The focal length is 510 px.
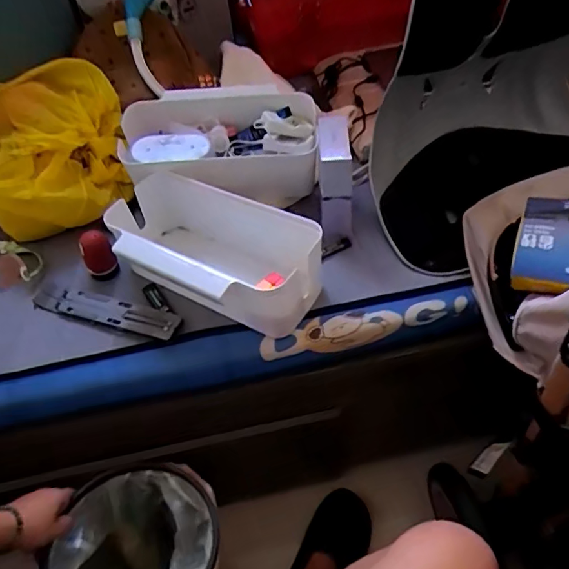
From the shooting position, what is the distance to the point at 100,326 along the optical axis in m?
0.789

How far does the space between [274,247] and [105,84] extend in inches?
17.45

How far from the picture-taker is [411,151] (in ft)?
3.253

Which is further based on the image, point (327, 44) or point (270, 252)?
point (327, 44)

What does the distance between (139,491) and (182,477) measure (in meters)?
0.074

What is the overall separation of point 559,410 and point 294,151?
1.800 feet

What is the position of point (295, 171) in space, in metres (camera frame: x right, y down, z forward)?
(0.019, -0.193, 0.873)

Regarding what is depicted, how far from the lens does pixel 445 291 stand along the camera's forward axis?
771 mm

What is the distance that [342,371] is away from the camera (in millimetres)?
805

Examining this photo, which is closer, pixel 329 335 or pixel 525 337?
pixel 525 337

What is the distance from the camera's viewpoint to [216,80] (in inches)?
41.02

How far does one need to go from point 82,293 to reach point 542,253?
67.9 cm

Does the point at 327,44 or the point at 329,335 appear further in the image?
the point at 327,44

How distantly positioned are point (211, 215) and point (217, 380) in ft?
0.952

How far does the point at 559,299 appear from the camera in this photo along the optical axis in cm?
51.8

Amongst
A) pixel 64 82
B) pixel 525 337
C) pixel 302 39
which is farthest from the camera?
pixel 302 39

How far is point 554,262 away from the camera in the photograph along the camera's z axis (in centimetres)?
63.5

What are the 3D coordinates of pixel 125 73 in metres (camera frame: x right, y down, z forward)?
(-0.301, -0.401, 0.969)

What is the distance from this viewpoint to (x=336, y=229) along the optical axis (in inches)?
33.65

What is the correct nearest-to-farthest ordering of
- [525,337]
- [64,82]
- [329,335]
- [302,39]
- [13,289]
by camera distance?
[525,337] < [329,335] < [13,289] < [64,82] < [302,39]

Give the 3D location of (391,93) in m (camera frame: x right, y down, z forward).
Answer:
(0.201, -0.357, 0.957)

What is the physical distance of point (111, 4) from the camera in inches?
46.54

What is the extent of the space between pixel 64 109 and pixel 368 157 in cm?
57.1
